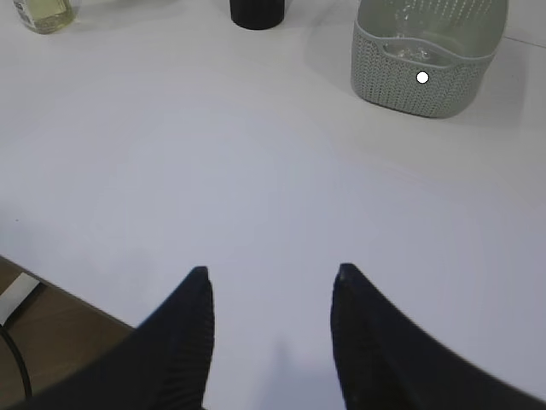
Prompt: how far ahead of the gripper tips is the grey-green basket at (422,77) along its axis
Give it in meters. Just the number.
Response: 0.345

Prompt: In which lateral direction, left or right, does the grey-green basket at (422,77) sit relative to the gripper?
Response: right

